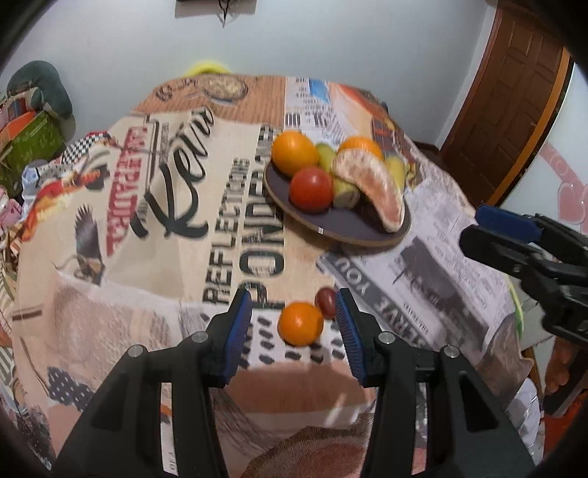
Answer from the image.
camera to the spot at pixel (331, 342) distance pls
17 cm.
How much distance separates the camera from the spot at pixel (422, 111)?
150 cm.
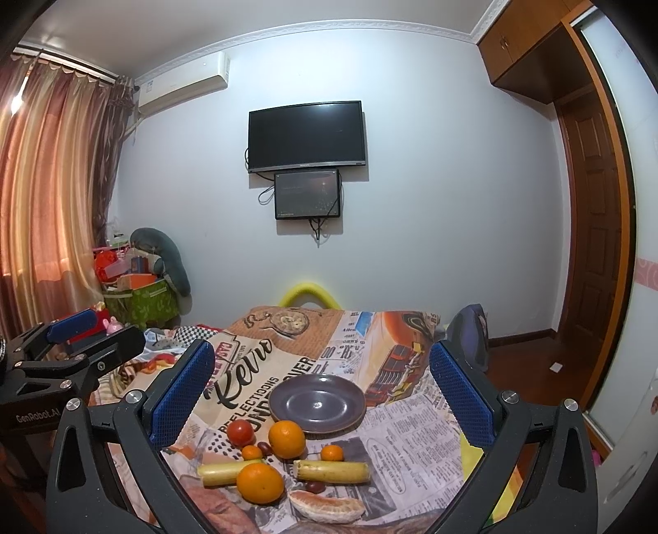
camera to the spot at pixel (300, 134) distance pls
138 cm.
How much distance separates the camera from the spot at pixel (392, 126)?
138 cm.
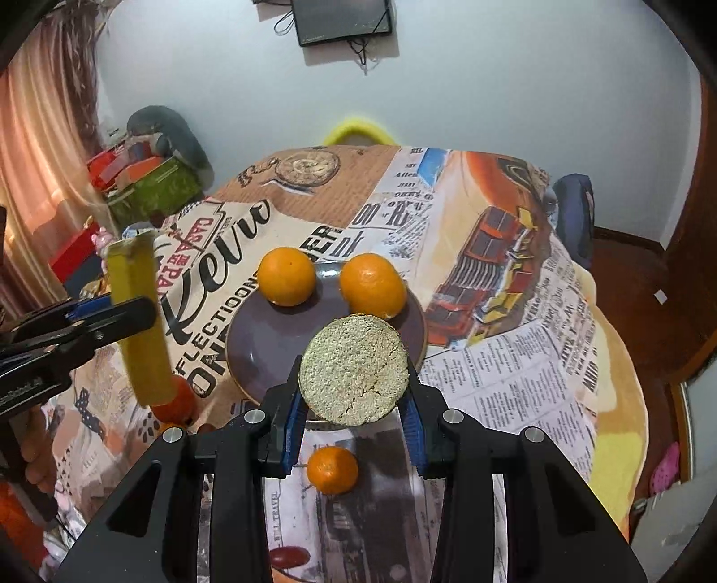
camera to the spot at pixel (471, 346) distance pls
24 cm.
How much distance separates the camera from the spot at pixel (280, 411)?
8 cm.
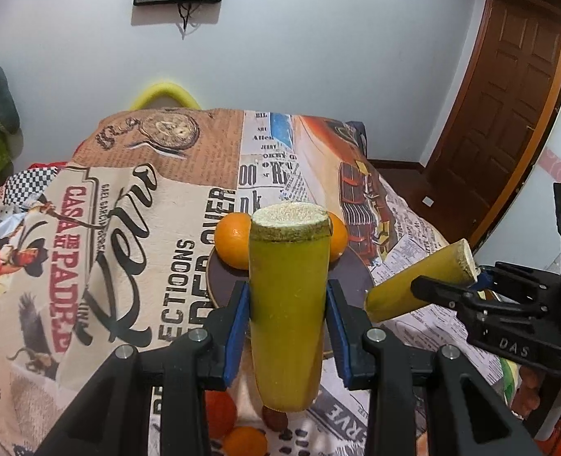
camera to the spot at pixel (408, 157) distance pls
197 cm.
How much distance separates the camera from the spot at pixel (377, 333)?
8 cm.
